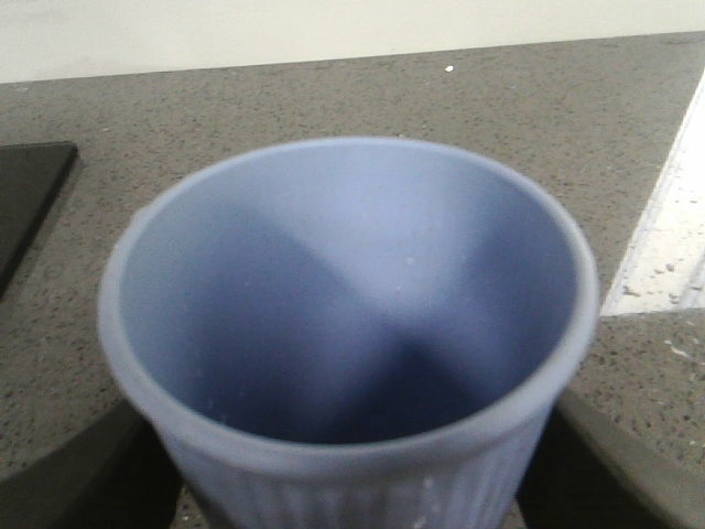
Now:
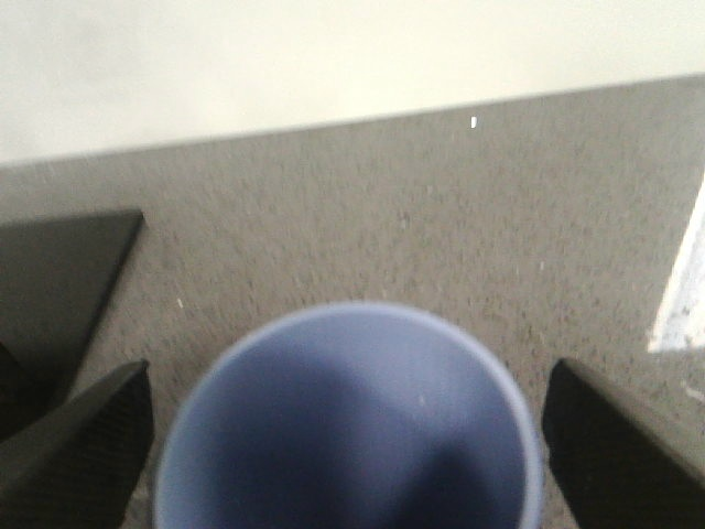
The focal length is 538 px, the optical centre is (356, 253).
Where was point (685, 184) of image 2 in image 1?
[668, 141]
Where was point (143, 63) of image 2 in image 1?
out of view
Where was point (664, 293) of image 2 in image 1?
[648, 250]
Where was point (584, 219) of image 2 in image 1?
[564, 172]
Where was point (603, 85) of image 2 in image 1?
[583, 39]
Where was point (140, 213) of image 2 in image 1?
[74, 148]
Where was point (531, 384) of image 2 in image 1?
hidden
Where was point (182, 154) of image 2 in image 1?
[125, 87]
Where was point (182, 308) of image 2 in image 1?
hidden
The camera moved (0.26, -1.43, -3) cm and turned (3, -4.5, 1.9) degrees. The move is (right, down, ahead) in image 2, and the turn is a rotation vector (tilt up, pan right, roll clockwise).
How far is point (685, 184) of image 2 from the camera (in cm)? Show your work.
In image 1: (668, 141)
Lens distortion: small
With the camera's turn undone = (668, 141) rotated by (-3, 4.5, -1.9) degrees = (720, 154)
Parallax in x = 720 - 685 = 35 px
Pixels from centre = 720 - 356 = 364 px
Depth = (focal length * move right - pixels from centre * move ahead) / parallax = (538 * 0.26 - 364 * (-3)) / 35 = (139.88 - (-1092)) / 35 = 1231.88 / 35 = 35.2 cm
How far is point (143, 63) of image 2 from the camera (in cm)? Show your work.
In image 1: out of view, so can't triangulate
Depth by eye ≈ 42.6 cm
